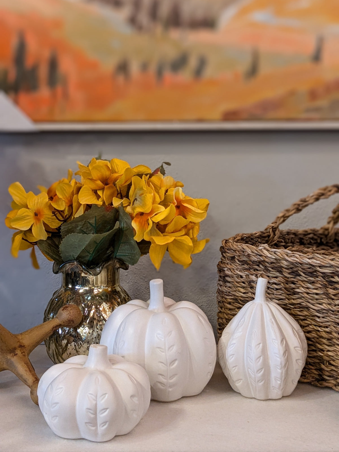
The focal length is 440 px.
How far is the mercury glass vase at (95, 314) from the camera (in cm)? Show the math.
Opposite edges: (74, 261), (74, 356)
Actual size ≈ 16.1 cm
Size in pixels = 356 - 261 = 95 px
Depth = focal length * actual size / size in pixels = 440 * 16.1 / 95 = 74.6 cm
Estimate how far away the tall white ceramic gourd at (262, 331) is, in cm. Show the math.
Opposite edges: (262, 277), (262, 399)
Actual size ≈ 18.2 cm
Size in pixels = 399 - 277 = 122 px
Depth = focal length * actual size / size in pixels = 440 * 18.2 / 122 = 65.6 cm
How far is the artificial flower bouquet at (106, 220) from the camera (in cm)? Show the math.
Opposite edges: (7, 214), (205, 215)
Actual size ≈ 33.0 cm
Size in pixels = sqrt((205 - 7)^2 + (215 - 214)^2) = 198 px
Depth = focal length * actual size / size in pixels = 440 * 33.0 / 198 = 73.3 cm
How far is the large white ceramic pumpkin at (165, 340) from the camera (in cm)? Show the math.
Opposite edges: (117, 307), (200, 393)
Actual size ≈ 17.7 cm
Size in pixels = sqrt((200 - 117)^2 + (393 - 307)^2) = 120 px
Depth = focal length * actual size / size in pixels = 440 * 17.7 / 120 = 64.9 cm
